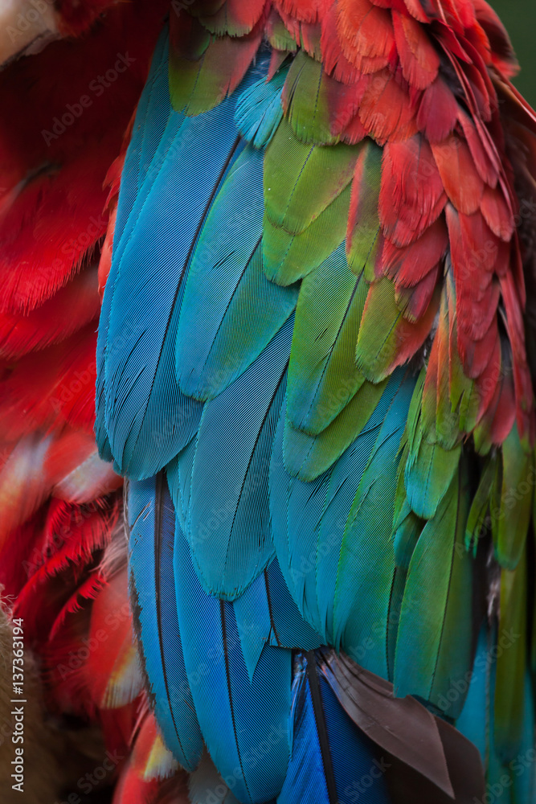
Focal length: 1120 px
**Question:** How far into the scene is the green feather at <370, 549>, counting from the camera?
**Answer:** about 30.6 centimetres

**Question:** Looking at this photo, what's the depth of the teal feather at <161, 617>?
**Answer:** about 30.9 centimetres

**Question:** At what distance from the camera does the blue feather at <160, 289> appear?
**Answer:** about 31.1 centimetres

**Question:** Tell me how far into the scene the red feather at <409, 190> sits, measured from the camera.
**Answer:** about 30.4 centimetres

